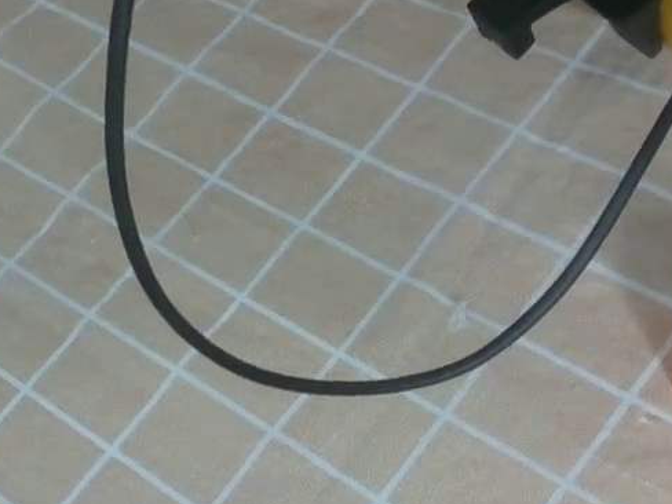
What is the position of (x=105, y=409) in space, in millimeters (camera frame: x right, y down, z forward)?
(-87, 59, 465)

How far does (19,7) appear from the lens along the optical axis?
0.596 meters

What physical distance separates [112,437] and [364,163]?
15.0 centimetres

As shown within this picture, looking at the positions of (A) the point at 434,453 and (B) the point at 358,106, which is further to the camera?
(B) the point at 358,106

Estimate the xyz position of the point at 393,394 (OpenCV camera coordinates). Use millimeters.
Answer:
(21, 51, 449)

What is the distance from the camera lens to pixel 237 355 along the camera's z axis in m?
0.468

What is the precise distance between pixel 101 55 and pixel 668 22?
0.242m

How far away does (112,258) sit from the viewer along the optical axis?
504 mm

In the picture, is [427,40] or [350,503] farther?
[427,40]

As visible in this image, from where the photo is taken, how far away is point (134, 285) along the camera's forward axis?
495 millimetres

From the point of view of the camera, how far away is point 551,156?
497 millimetres

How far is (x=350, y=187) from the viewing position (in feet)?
1.654

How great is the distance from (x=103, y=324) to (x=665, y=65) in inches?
9.56

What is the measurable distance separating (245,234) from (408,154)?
7.2cm

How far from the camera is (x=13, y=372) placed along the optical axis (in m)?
0.480

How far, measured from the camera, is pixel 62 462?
455 millimetres

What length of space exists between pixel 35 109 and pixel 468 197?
0.661 ft

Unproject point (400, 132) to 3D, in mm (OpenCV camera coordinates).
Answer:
(25, -48, 515)

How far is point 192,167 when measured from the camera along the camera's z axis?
20.63 inches

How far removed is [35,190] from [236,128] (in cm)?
9.0
